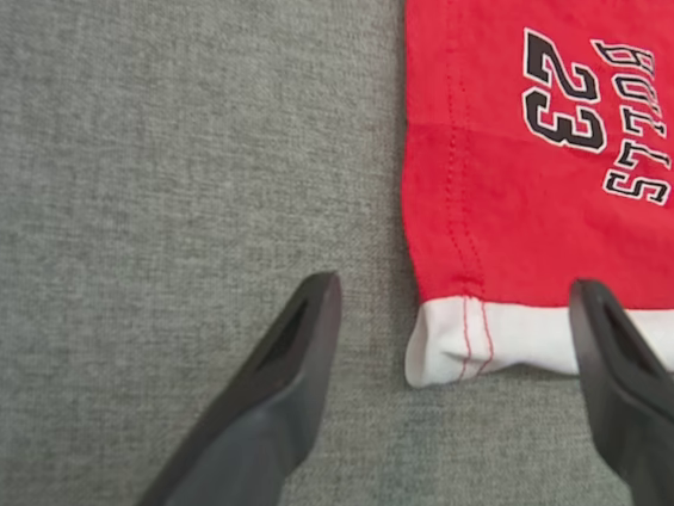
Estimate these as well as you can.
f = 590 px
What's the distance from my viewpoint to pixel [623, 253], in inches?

5.7 inches

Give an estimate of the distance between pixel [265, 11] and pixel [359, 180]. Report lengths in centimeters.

4.3 centimeters

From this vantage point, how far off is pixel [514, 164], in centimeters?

13.9 centimeters

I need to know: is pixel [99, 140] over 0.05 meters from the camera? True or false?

true

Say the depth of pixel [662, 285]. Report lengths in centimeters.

14.7 centimeters

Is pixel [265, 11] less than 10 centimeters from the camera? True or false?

false

